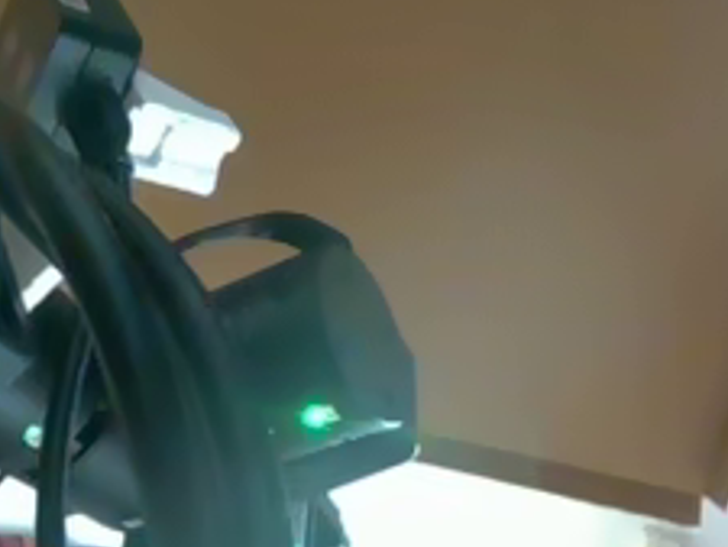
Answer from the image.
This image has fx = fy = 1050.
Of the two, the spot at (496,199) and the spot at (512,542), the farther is the spot at (512,542).
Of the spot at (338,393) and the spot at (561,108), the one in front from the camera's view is the spot at (338,393).
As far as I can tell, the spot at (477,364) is 938 mm from the camera.
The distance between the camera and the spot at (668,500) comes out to 970 mm.
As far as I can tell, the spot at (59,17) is 247 mm from the camera.
